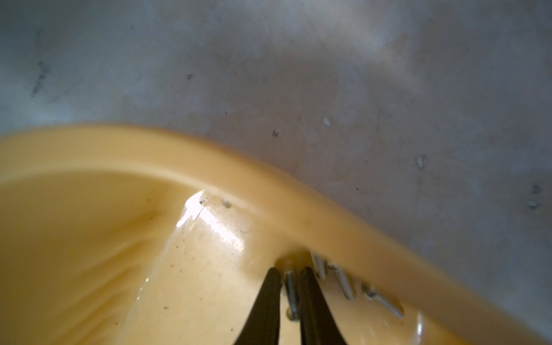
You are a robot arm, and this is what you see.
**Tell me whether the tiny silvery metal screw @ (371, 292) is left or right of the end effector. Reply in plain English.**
For alignment with the tiny silvery metal screw @ (371, 292), the direction of travel is right.

